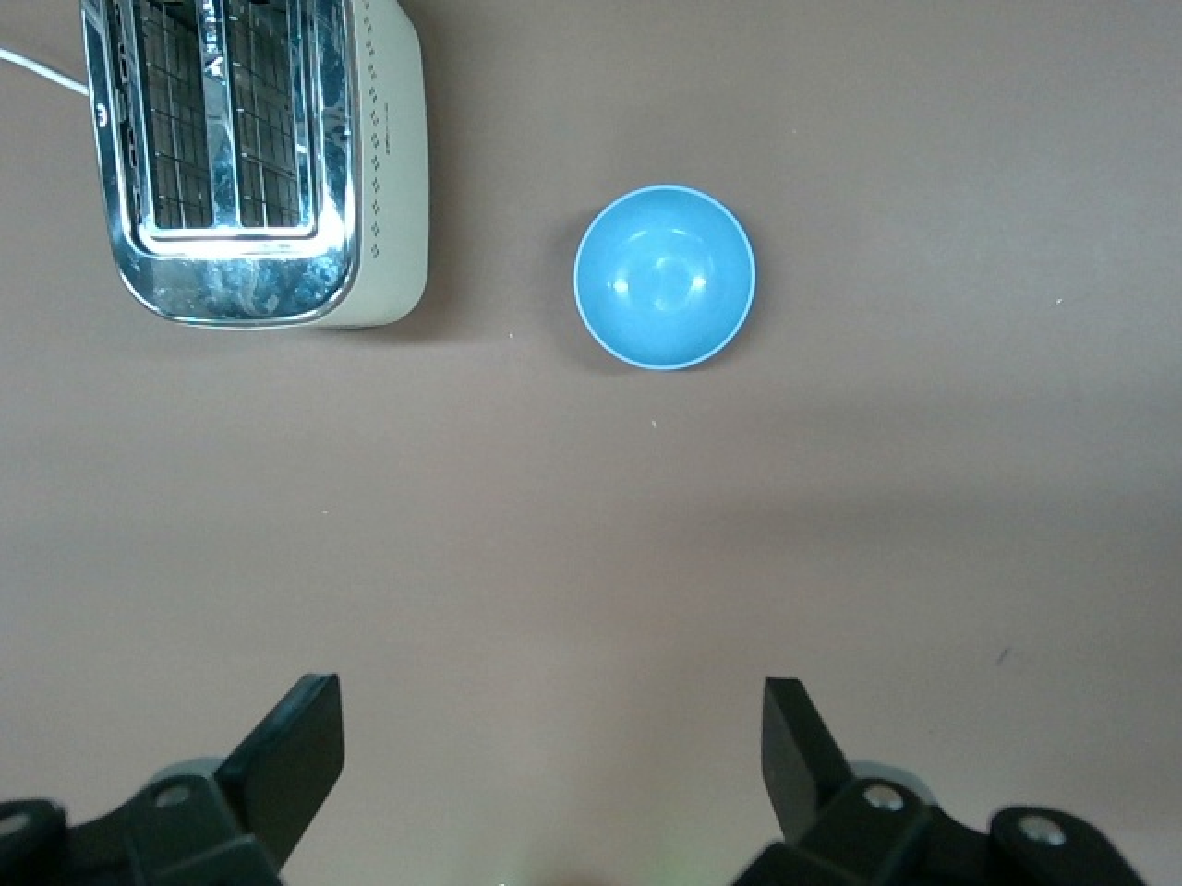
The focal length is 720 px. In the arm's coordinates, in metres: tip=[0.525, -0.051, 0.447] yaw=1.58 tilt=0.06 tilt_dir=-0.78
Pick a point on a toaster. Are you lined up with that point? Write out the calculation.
Toaster: pixel (261, 124)
Going straight down, the gripper lands at: (607, 454)
Offset right in the picture ≈ -0.202 m
Offset up in the picture ≈ 0.228 m
Picture right, in the arm's axes = (cos(yaw), sin(yaw)) = (cos(1.58), sin(1.58)) = (-0.009, 1.000)
Picture up, in the arm's axes = (-sin(yaw), cos(yaw)) = (-1.000, -0.009)
Move = offset right · picture right + offset up · picture up = -0.202 · (-0.009, 1.000) + 0.228 · (-1.000, -0.009) = (-0.226, -0.204) m
Target = tip + move = (0.525, -0.051) + (-0.226, -0.204) = (0.299, -0.255) m
Distance to move = √((-0.226)² + (-0.204)²) = 0.304 m
Lined up (within 0.02 m)? 0.304 ≥ 0.02, so no
